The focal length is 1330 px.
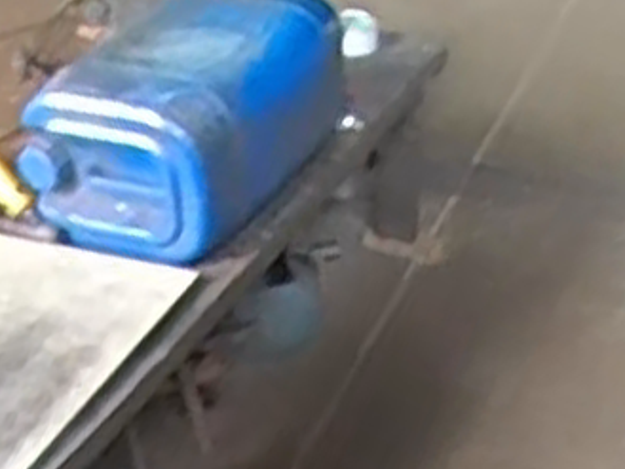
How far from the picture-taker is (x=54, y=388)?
151.7 cm

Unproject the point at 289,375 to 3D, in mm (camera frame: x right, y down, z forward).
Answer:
(-38, 235, 2233)

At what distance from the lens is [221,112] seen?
5.610 feet

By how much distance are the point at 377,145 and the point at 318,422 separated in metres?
0.606

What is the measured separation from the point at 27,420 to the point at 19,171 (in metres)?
0.470

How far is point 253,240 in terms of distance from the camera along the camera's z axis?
6.046ft

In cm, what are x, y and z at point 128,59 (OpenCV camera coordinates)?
(-24.4, -23.2, 176.2)

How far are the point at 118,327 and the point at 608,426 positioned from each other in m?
0.940

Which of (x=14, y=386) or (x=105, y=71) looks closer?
(x=14, y=386)

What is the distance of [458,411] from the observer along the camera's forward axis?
2.282 metres

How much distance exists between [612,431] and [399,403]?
35.0 cm

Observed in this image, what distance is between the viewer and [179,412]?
2113mm

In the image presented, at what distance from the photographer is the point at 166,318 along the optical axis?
5.370 ft

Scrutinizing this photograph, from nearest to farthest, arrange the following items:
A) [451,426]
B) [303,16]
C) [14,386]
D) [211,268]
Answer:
[14,386] < [211,268] < [303,16] < [451,426]

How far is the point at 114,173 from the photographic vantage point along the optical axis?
172.4 centimetres

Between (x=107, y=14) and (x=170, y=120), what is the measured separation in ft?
2.840

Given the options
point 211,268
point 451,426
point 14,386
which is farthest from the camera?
point 451,426

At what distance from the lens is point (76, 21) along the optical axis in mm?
2457

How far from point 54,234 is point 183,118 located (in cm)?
29.7

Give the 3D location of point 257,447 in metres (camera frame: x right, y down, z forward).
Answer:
(-0.089, 0.342, 2.142)

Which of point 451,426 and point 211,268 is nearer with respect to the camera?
point 211,268

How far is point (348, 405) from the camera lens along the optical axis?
2.238 meters

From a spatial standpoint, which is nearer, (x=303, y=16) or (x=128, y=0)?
(x=303, y=16)
